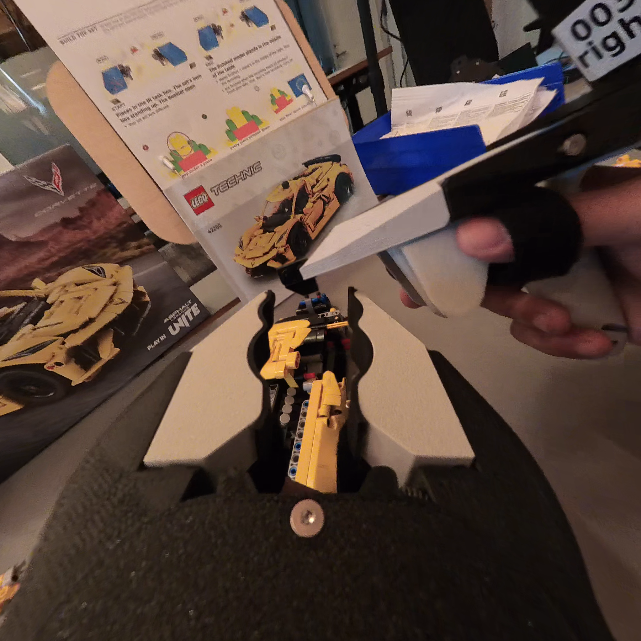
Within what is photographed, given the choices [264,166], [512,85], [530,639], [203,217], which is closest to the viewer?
[530,639]

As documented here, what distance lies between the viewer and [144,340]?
40.5 cm

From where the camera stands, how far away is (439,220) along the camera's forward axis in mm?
104

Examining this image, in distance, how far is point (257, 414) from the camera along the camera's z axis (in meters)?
0.07

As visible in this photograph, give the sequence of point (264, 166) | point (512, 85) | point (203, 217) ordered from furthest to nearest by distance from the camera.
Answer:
point (512, 85)
point (264, 166)
point (203, 217)

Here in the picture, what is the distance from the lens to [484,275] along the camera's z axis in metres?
0.12

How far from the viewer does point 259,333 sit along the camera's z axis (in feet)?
0.33

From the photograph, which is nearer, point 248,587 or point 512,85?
point 248,587

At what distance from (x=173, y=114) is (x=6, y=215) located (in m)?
0.22

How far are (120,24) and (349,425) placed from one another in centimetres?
51.1

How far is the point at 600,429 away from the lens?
18.4 cm

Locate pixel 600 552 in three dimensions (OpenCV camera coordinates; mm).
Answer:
(141, 116, 149)

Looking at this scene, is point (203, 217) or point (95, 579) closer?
point (95, 579)

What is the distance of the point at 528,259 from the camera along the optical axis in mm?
104

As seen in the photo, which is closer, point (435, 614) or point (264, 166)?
point (435, 614)

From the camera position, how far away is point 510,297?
0.15m

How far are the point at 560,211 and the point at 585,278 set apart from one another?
52 millimetres

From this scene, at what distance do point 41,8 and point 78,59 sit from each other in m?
0.06

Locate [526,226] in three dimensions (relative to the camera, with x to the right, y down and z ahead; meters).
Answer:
(0.070, -0.033, 0.100)

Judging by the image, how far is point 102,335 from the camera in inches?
14.61

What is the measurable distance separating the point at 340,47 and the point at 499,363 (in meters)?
4.98

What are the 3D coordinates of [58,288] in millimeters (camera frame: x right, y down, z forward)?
(-310, -39, 331)

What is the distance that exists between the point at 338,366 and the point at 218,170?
26.9cm
